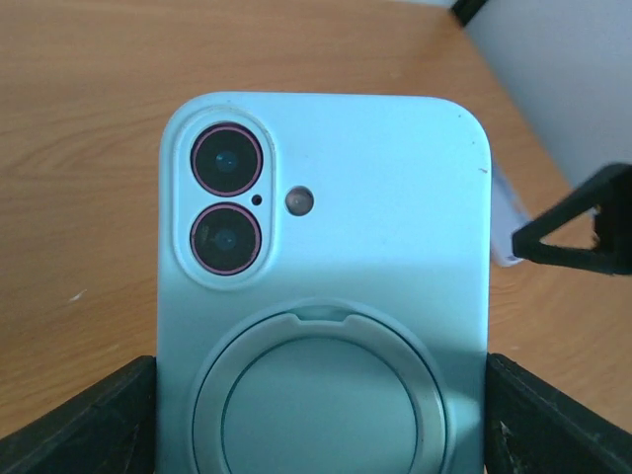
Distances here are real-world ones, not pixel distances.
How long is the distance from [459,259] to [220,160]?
0.055 meters

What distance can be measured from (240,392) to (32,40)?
1.039 feet

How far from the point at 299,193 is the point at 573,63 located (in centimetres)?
61.9

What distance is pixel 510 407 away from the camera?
2.60 inches

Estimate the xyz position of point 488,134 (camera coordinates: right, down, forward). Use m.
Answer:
(0.223, -0.131, 0.488)

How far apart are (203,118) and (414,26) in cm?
54.1

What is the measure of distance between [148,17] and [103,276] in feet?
0.766

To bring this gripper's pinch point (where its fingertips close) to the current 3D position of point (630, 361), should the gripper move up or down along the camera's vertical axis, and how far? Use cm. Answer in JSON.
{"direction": "down", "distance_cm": 10.0}

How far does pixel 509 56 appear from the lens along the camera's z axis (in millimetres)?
590

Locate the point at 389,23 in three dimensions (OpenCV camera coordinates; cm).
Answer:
(10.0, -28.0, 50.0)

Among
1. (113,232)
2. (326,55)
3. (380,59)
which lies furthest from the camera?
(380,59)

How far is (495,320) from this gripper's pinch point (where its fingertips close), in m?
0.310

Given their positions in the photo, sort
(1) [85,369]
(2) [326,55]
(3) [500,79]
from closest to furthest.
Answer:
(1) [85,369]
(2) [326,55]
(3) [500,79]

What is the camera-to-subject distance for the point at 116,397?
66 millimetres

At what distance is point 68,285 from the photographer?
0.218 m

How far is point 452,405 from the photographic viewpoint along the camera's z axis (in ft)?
0.259

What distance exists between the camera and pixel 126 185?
257 mm

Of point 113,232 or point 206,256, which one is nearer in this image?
point 206,256

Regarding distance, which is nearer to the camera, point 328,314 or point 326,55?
point 328,314

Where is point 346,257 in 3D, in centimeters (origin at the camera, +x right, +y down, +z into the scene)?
(0.7, 0.4, 8.0)

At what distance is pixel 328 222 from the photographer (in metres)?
0.081

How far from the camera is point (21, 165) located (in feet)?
0.766

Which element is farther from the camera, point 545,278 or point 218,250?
point 545,278

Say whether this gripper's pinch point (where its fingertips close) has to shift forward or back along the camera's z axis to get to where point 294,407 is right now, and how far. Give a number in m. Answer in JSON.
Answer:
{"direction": "back", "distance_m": 0.017}

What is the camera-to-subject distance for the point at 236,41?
36.1cm

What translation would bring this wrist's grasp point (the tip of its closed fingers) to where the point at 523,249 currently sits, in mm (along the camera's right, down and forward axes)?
(120, -28, 126)

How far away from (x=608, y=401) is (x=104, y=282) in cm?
45.8
